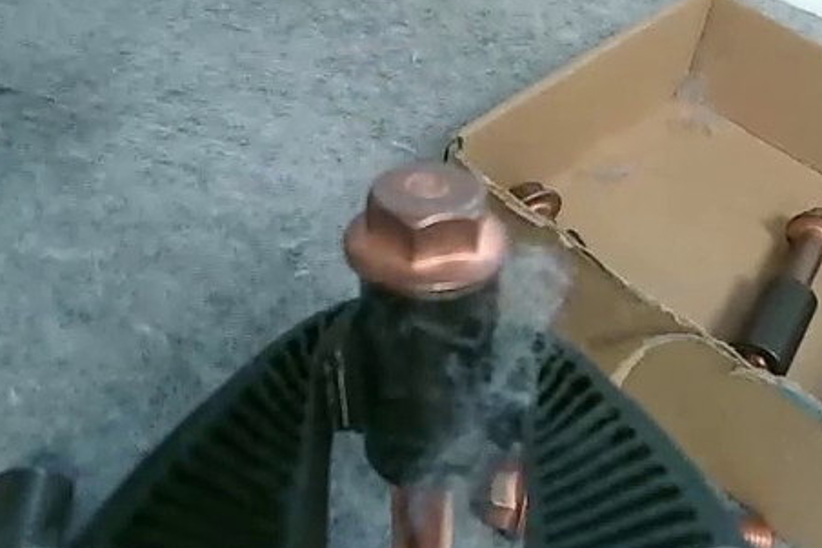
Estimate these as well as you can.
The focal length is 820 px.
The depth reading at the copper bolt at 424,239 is 9.3 centimetres.
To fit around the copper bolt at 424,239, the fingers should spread 1.9 centimetres.
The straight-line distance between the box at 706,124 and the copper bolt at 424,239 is 27.2 centimetres.
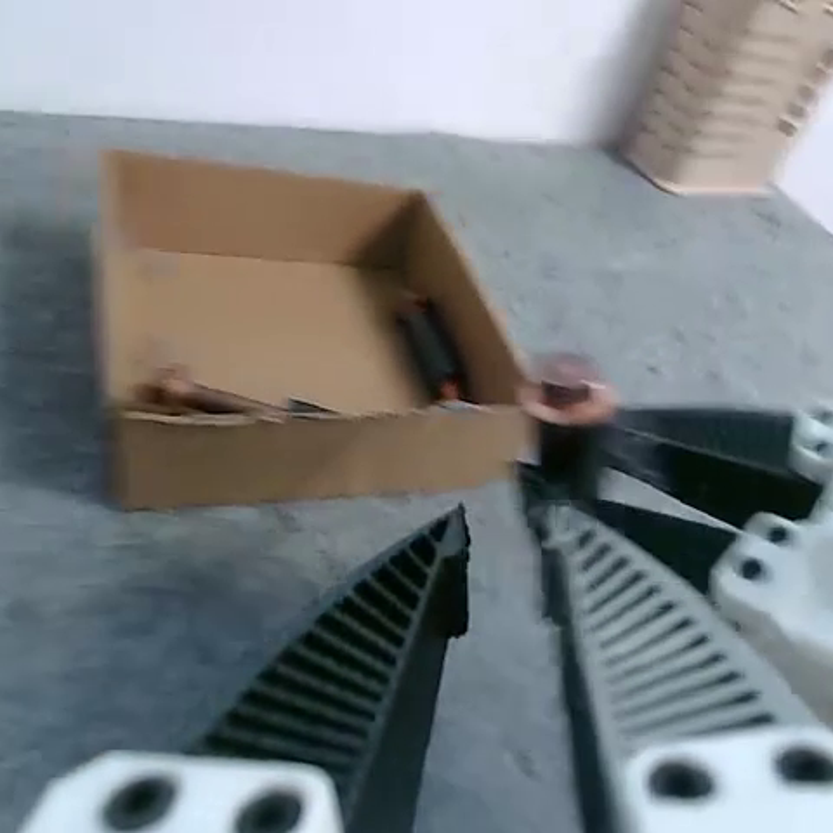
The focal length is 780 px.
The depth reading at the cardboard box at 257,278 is 37.8 centimetres.
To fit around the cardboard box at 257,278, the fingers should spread 15.7 centimetres.
